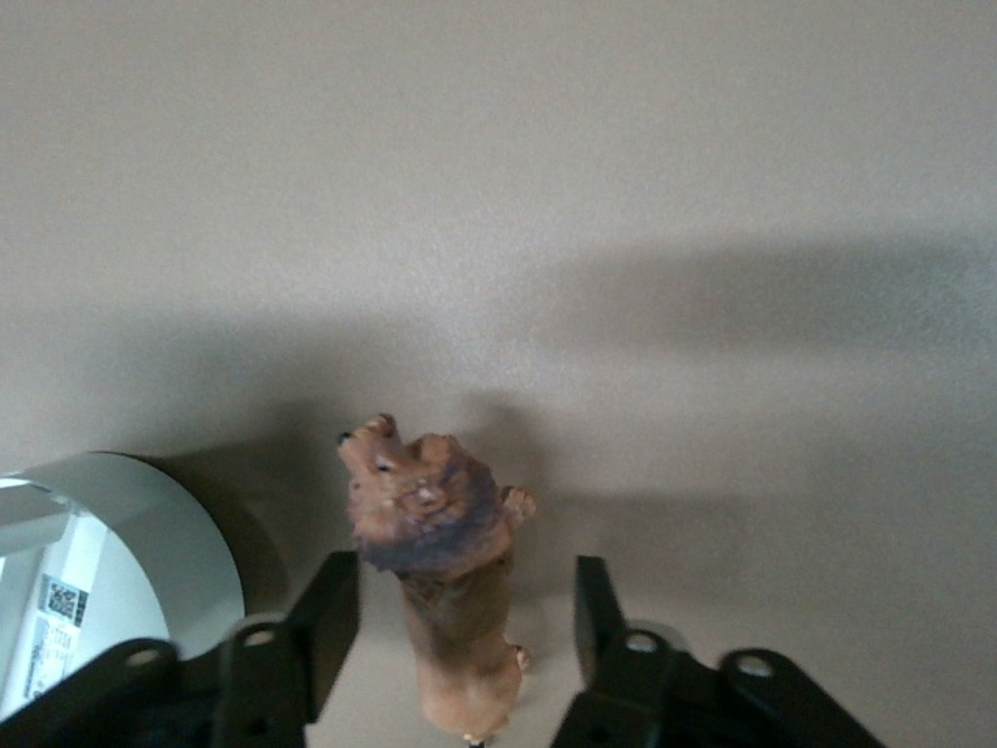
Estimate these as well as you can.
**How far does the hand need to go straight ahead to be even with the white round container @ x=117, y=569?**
about 3.2 cm

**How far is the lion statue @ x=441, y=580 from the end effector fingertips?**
about 2.7 cm

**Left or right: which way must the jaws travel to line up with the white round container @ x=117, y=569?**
left

